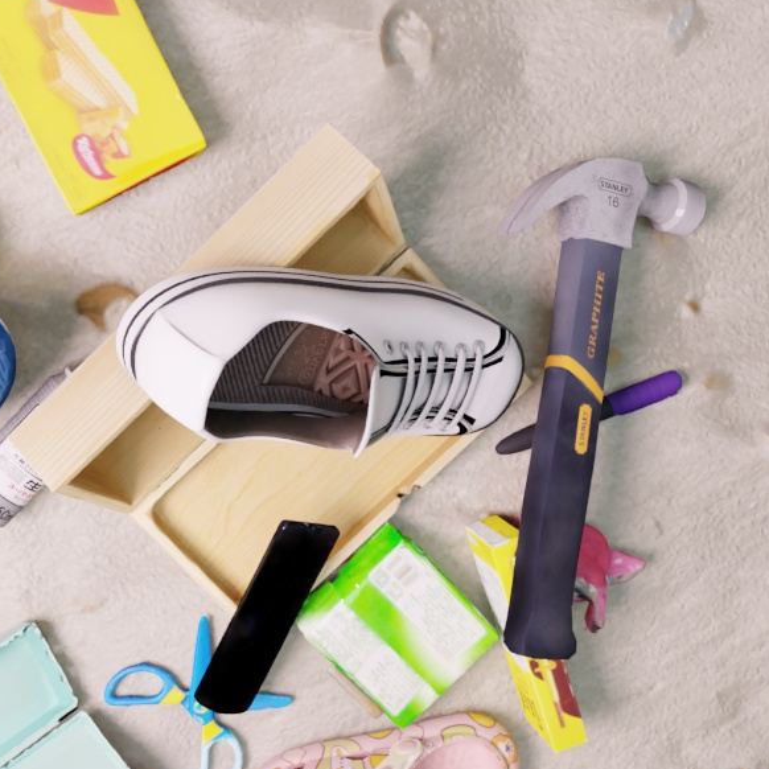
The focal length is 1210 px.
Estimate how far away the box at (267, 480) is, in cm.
74.5
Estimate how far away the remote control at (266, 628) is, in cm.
76.1
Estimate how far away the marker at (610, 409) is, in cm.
80.8
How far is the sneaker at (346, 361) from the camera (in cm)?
64.2
